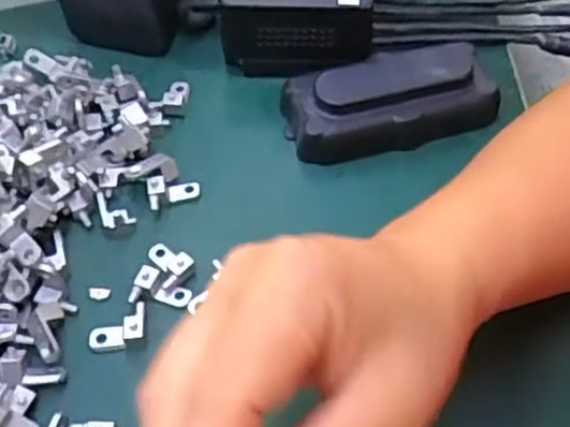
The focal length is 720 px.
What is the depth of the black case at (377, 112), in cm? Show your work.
Opposite edges: (288, 134), (488, 76)
Real size: about 10.7 cm
Apparent size = sqrt((488 - 288)^2 + (134 - 76)^2) = 208 px
Depth = focal length * real size / apparent size = 720 * 10.7 / 208 = 37.0 cm
